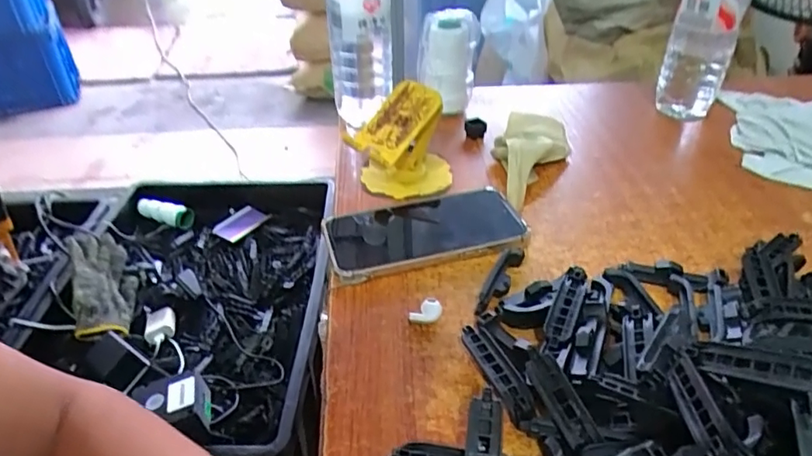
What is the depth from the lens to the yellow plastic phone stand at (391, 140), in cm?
53.6
